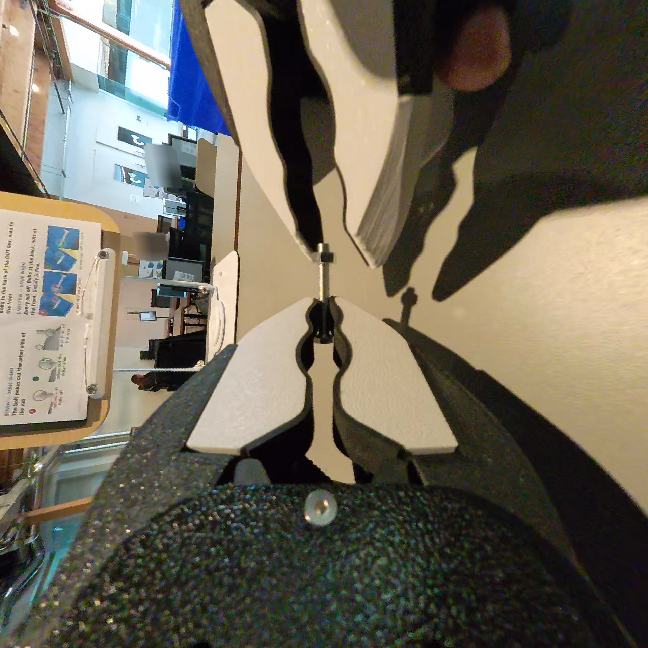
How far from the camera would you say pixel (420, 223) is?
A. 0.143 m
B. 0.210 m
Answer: A.
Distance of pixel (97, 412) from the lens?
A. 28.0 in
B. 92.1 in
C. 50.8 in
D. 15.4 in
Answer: D.
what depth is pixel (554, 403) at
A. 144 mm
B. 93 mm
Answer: B.
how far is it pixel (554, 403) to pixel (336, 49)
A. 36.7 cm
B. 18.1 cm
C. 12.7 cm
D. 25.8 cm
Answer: C.
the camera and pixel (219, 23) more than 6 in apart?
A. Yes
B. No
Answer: B.
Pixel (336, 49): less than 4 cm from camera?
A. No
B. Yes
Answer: A.
